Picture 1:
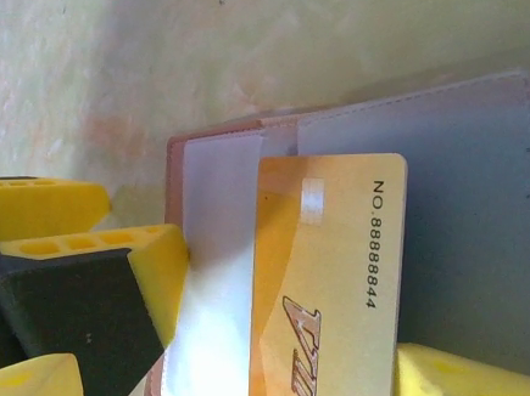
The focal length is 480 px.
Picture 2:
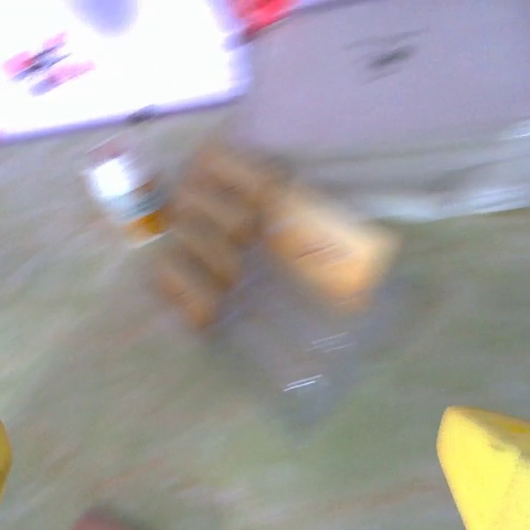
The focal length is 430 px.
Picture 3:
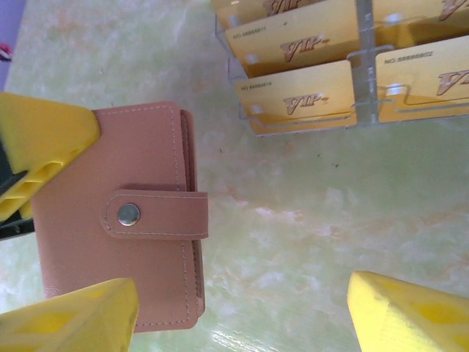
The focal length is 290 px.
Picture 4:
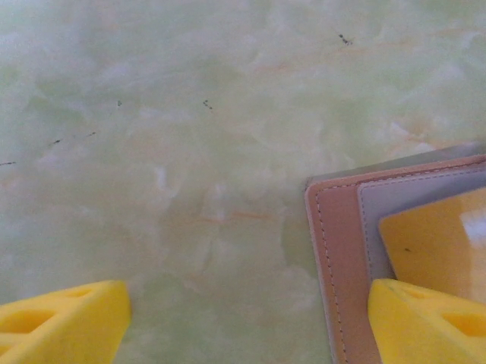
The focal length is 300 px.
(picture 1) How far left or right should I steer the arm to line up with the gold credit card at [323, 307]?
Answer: 2.0 cm to the right.
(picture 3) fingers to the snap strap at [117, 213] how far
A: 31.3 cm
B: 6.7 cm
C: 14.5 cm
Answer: B
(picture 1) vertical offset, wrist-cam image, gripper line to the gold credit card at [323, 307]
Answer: 0.5 cm up.
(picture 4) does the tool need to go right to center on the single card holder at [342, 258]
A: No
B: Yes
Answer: B
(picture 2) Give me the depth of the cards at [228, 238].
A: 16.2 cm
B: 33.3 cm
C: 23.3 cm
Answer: B
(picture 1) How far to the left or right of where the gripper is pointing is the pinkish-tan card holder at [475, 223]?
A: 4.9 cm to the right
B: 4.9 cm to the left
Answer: A
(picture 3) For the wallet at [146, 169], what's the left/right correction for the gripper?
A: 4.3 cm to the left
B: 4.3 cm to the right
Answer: A
